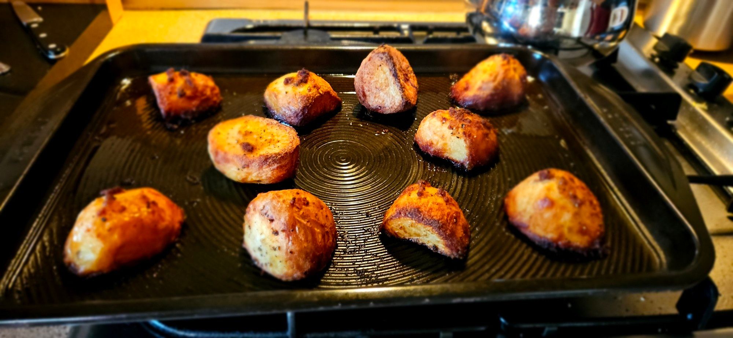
the crispy browned potato at pixel (121, 230) measured length:
0.070 metres
viewer distance to the crispy browned potato at pixel (121, 230):
0.288 metres
